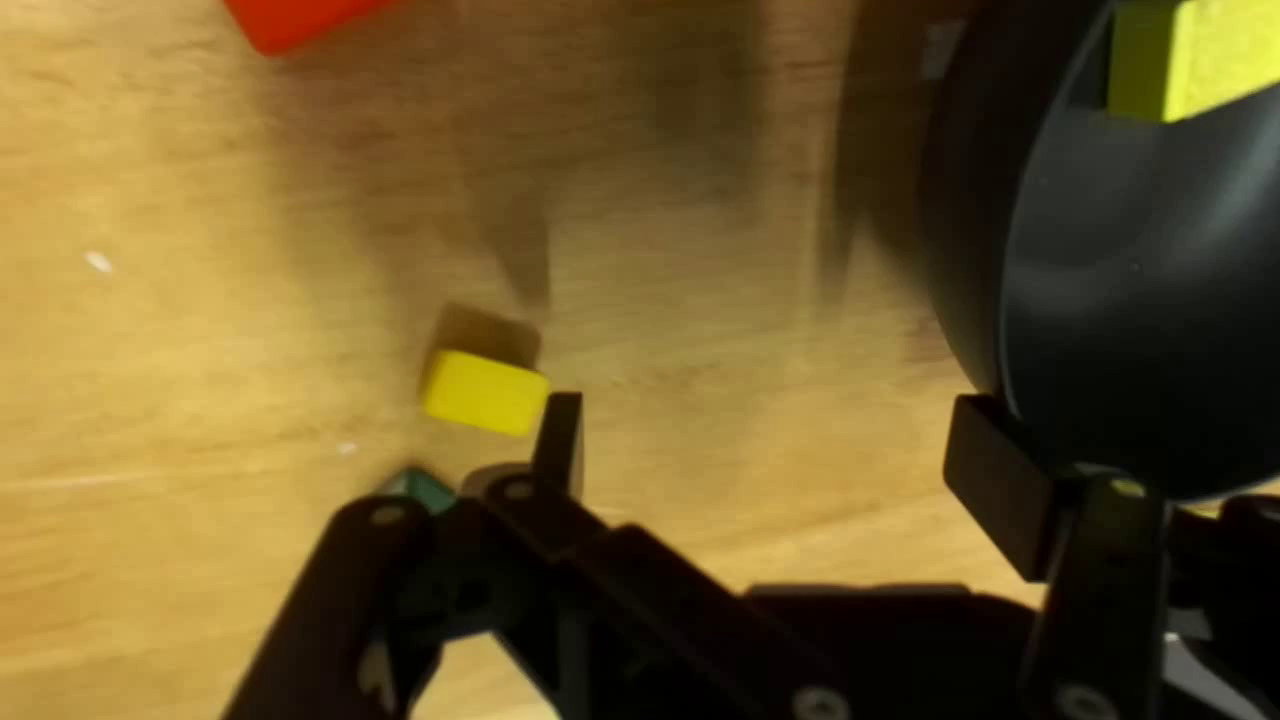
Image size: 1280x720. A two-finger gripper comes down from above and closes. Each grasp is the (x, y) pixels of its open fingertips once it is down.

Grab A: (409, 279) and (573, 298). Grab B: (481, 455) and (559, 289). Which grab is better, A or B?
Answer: B

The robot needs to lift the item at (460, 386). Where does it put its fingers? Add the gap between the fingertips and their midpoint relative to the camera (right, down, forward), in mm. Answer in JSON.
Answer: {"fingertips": [[458, 426], [503, 303]], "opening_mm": 42, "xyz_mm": [-45, 1, 204]}

